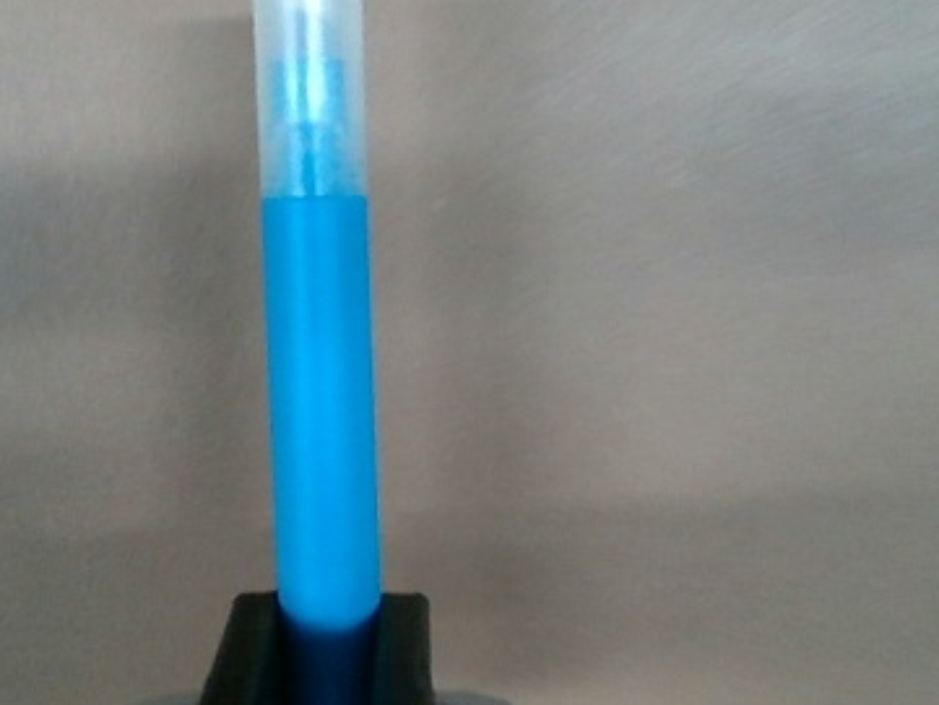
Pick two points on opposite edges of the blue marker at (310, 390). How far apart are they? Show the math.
Actual span ~ 1.4 cm
Edge pixels: (272, 392), (373, 389)
Apparent span = sqrt((373 - 272)**2 + (392 - 389)**2) = 101 px
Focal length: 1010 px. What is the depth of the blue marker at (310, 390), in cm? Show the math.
Distance = focal length * actual span / apparent span = 1010 * 1.4 / 101 = 14.0 cm
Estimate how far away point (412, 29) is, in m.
0.181
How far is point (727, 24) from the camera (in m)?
0.180
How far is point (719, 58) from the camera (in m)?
0.180
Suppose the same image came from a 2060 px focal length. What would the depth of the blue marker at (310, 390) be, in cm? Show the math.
Distance = focal length * actual span / apparent span = 2060 * 1.4 / 101 = 28.6 cm
